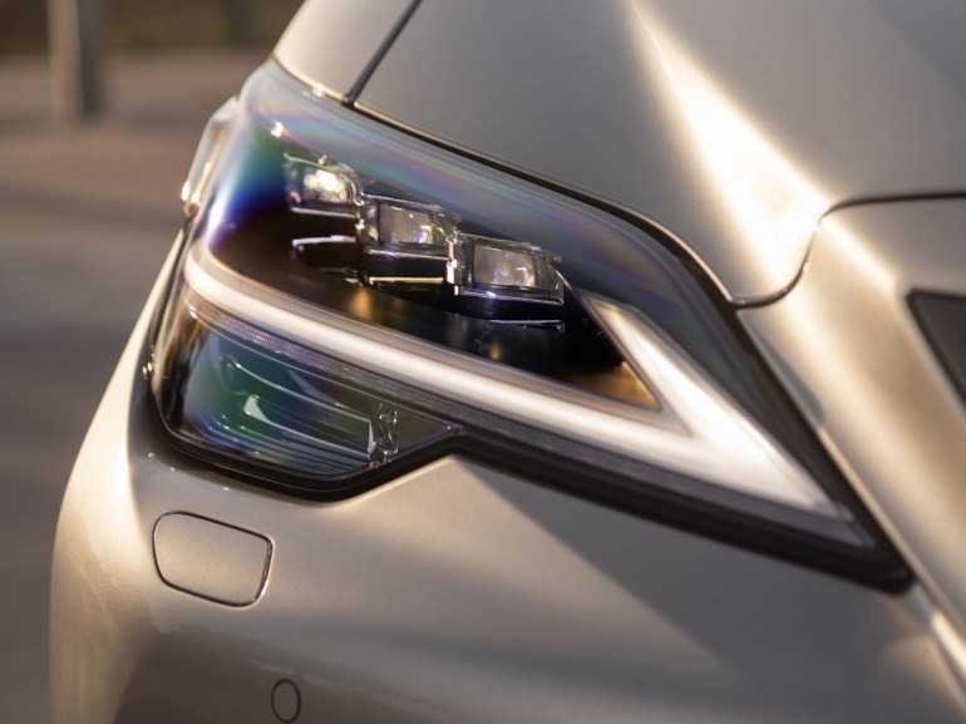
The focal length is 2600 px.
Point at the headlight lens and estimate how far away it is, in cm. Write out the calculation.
Pixel: (457, 331)
Endpoints: (191, 236), (893, 572)
Size in pixels = sqrt((893 - 191)**2 + (572 - 236)**2) = 778 px
Actual size ~ 45.0 cm
Distance from the camera = focal length * actual size / size in pixels = 2600 * 45.0 / 778 = 150.4 cm
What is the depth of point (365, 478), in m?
1.488
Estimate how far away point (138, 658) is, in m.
1.516
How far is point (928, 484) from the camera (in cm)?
135.4
